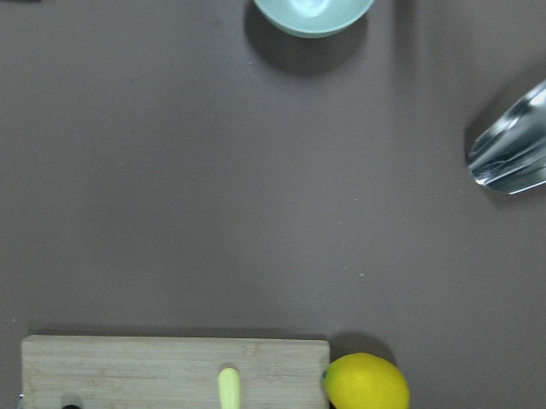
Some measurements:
the point at (173, 265) camera range:
43.6 centimeters
range the point at (265, 332) to the point at (2, 311):
29.4 centimeters
the point at (2, 311) camera distance:
43.6 centimeters
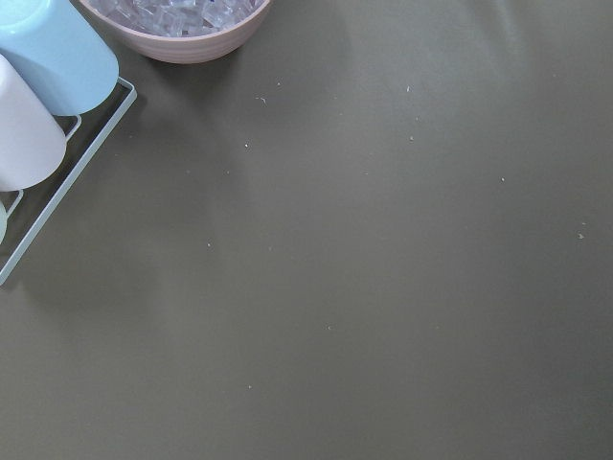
the point at (557, 36) camera range:
55.7 centimeters
range the point at (154, 219) to the point at (427, 291):
28.5 centimeters
the point at (154, 219) camera distance:
43.7 centimeters
